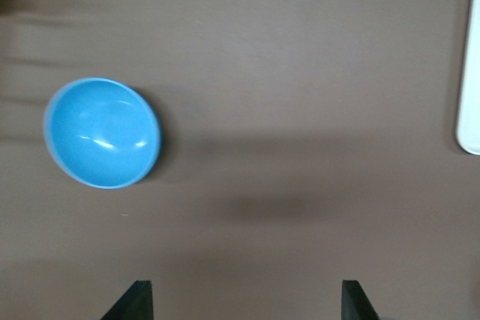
**Question:** Does the blue bowl seen at column 102, row 132 appear on the left or right relative to the tool tip?
**Answer:** left

**Question:** Need depth of the blue bowl seen at column 102, row 132 from the camera. I need it in cm. Leave out the unit.
**Answer:** 42.3

